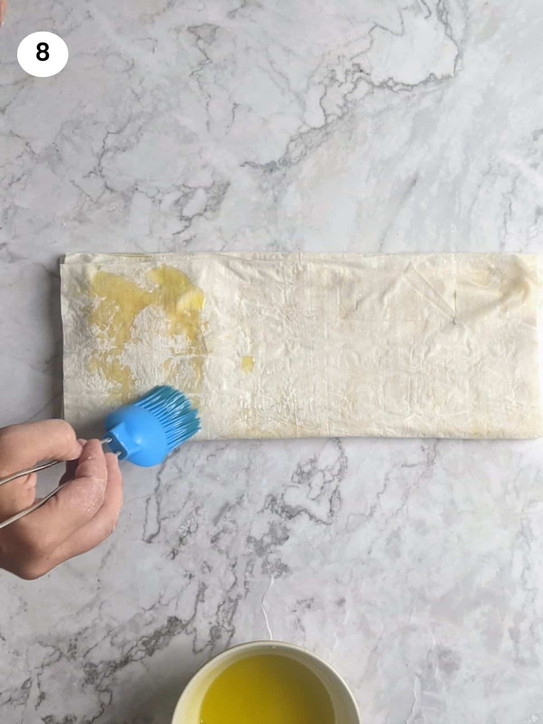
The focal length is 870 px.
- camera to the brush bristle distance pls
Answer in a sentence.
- Looking through the camera, the brush bristle is about 52.5cm away.
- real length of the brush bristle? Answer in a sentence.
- The overall length of the brush bristle works out to 3.7cm.
